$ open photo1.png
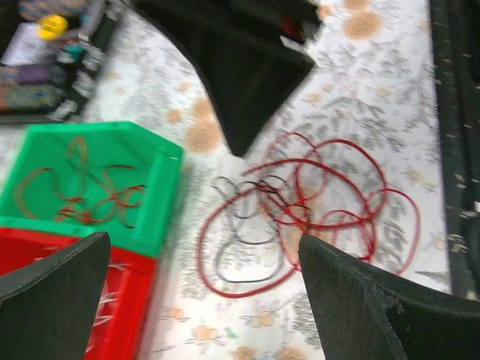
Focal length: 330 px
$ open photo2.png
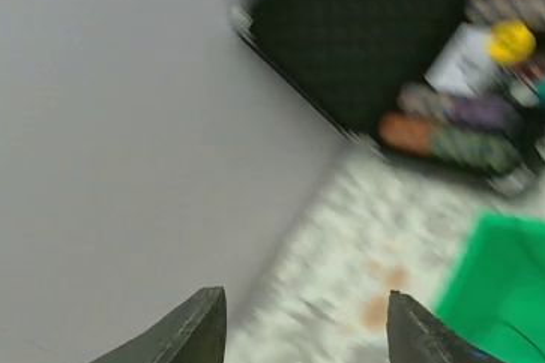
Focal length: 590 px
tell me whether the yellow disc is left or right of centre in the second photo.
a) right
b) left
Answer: a
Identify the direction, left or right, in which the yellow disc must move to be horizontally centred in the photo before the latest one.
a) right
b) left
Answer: a
